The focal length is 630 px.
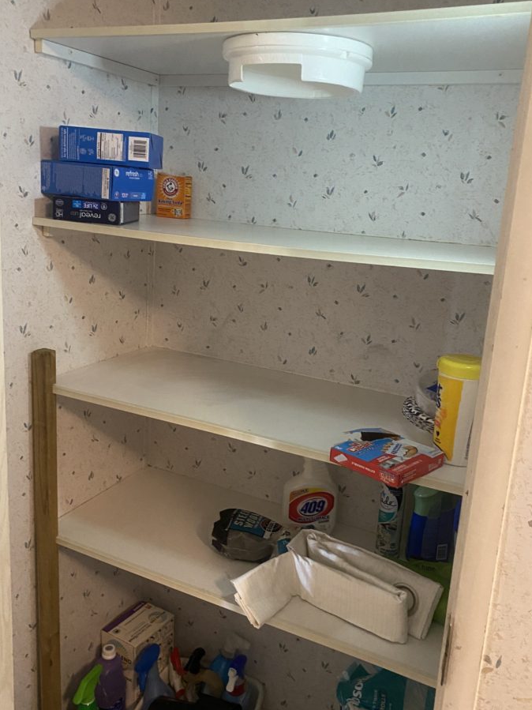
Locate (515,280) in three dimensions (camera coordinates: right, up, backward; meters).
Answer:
(0.20, 0.06, -0.51)

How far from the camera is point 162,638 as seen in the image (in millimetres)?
1868

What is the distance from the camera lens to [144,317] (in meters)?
1.79

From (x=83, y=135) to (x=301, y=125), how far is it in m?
0.50

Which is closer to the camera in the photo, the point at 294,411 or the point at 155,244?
the point at 294,411

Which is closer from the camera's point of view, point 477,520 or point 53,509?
point 477,520

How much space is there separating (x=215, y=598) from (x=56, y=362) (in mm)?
658

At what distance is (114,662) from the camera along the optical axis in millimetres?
1741

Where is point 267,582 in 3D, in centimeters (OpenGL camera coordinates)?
(0, -47, -131)

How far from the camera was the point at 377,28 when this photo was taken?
955mm

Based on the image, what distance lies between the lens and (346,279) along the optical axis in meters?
1.51

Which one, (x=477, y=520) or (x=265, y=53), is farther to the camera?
(x=265, y=53)

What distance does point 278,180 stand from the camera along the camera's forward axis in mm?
1529

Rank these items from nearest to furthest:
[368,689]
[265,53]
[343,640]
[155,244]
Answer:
1. [265,53]
2. [343,640]
3. [368,689]
4. [155,244]

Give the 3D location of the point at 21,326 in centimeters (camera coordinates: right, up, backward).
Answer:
(-55, 6, -140)

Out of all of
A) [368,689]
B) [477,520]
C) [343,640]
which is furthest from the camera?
[368,689]

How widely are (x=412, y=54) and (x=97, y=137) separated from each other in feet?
2.14

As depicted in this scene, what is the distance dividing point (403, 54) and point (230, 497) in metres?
1.18

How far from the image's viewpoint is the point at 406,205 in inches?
55.1

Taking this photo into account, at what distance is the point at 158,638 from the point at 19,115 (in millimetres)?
1453

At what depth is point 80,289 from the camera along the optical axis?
1553 millimetres

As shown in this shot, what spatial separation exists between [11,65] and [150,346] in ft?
2.67

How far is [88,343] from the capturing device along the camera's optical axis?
1.61m
